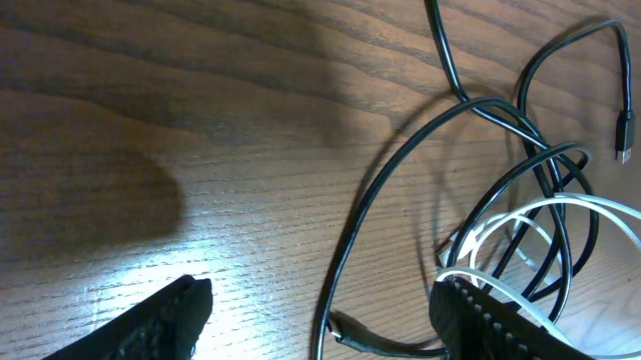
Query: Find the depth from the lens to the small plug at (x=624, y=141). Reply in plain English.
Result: Somewhere near 26.8 centimeters.
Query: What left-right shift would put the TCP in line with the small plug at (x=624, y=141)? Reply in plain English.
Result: It comes to 25.1 centimeters right.
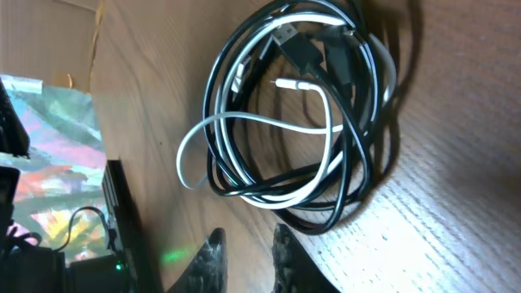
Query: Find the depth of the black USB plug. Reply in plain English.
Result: Somewhere near 14.0 centimeters.
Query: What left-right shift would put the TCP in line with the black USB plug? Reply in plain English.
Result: It comes to 2.9 centimeters right.
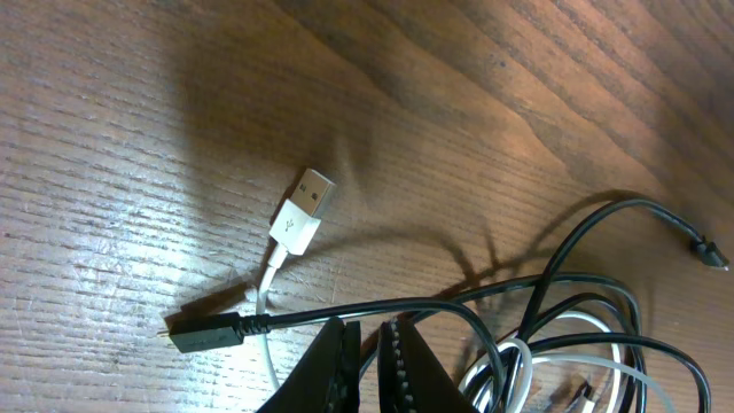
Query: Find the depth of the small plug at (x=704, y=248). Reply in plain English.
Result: Somewhere near 20.0 centimeters.
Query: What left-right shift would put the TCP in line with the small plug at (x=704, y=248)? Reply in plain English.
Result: It comes to 18.2 centimeters right.
